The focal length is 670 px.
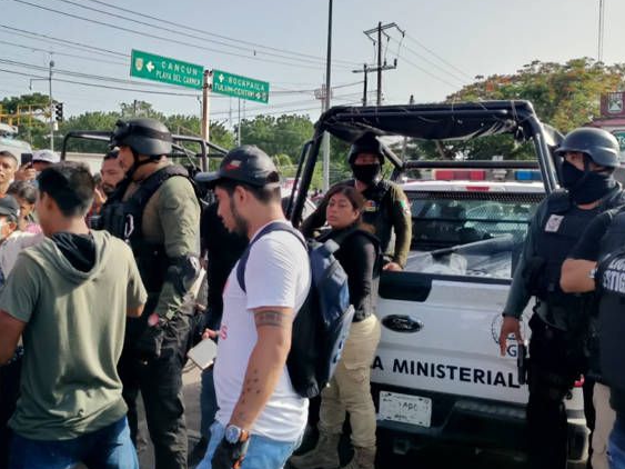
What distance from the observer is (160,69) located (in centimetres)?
1915

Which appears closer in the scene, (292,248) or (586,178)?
(292,248)

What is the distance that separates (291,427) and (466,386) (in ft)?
5.41

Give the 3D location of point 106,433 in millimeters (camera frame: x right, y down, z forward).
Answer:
(-787, 756, 2591)

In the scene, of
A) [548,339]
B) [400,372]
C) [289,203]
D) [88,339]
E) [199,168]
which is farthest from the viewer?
[199,168]

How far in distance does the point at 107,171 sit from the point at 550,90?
84.8ft

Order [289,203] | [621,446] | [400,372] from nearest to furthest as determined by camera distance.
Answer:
[621,446], [400,372], [289,203]

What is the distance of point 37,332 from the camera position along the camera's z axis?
242 cm

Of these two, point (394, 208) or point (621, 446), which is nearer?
point (621, 446)

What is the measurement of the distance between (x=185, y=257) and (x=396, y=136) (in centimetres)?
203

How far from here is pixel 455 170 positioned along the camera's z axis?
612 cm

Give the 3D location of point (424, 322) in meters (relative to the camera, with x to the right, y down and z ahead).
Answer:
(0.59, 0.46, 3.60)

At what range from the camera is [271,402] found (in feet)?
6.81

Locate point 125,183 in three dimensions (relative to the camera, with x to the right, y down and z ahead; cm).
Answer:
(-101, -27, 357)

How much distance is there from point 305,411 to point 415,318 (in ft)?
5.04

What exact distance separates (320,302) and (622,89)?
47360mm

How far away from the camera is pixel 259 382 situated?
197cm

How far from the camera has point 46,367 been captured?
7.99ft

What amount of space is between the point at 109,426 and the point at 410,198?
274cm

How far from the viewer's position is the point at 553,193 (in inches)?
131

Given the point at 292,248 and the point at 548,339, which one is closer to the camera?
the point at 292,248

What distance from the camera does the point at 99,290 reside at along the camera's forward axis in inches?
100

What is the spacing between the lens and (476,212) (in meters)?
4.48
